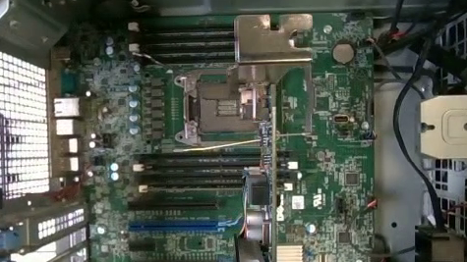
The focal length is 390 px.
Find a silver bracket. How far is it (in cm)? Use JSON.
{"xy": [463, 127], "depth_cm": 28.7}
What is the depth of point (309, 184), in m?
0.379
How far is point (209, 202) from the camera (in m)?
0.383
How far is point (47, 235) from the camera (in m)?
0.308
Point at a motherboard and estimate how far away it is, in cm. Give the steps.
Location: (222, 139)
Endpoints: (84, 173), (372, 165)
Span in the image = √((372 − 84)² + (173 − 165)²) = 288 px
True span ≈ 28.3 cm
Distance from the camera = focal length × true span ÷ span in the image = 390 × 28.3 ÷ 288 = 38.3 cm
